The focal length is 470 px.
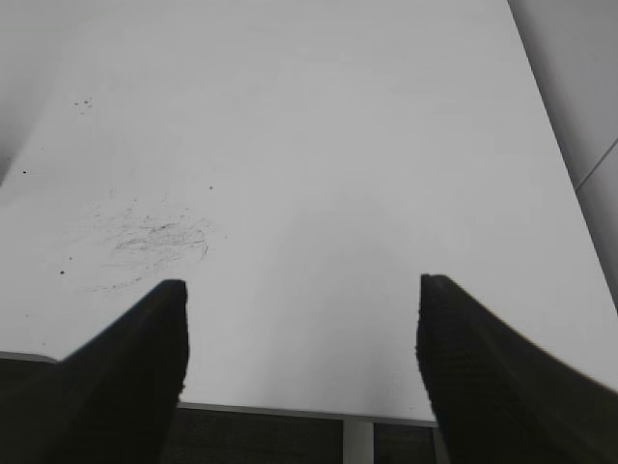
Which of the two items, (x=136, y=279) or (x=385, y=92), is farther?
(x=385, y=92)

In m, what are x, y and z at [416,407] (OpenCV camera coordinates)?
(0.075, 0.137, 0.337)

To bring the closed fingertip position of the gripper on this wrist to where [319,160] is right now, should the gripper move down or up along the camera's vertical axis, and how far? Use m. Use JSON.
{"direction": "up", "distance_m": 0.078}

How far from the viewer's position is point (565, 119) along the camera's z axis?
1.786 ft

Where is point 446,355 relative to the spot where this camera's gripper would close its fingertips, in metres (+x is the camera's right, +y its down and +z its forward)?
(0.030, 0.004, -0.021)

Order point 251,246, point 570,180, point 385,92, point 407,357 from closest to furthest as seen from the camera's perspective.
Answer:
point 407,357 < point 251,246 < point 570,180 < point 385,92

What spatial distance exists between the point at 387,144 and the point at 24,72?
39.3 centimetres

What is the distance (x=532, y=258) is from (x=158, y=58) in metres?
0.440

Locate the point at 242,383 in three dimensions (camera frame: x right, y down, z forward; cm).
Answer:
(-4.9, 12.0, 33.9)

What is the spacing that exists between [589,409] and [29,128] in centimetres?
51.8

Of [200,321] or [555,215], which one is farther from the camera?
[555,215]

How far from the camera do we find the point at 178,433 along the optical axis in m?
1.004

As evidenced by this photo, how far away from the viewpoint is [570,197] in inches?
18.03

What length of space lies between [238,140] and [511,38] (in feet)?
1.246

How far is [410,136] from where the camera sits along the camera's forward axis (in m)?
0.492

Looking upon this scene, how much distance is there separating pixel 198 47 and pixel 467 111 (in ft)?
1.033

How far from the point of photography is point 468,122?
1.673ft

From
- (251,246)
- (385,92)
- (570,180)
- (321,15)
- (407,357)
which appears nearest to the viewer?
(407,357)

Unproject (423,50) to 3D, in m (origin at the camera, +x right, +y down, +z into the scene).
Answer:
(0.136, -0.198, 0.577)

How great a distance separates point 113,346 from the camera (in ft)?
0.280

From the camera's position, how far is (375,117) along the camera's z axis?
1.657 ft

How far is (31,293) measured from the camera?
366 millimetres

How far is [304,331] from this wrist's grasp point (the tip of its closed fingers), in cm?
25.1

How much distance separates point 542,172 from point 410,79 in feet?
0.577

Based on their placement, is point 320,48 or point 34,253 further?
point 320,48

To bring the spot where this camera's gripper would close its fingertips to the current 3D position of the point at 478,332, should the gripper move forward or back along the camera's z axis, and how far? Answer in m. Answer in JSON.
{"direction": "back", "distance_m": 0.032}

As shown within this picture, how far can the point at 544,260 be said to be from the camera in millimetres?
415
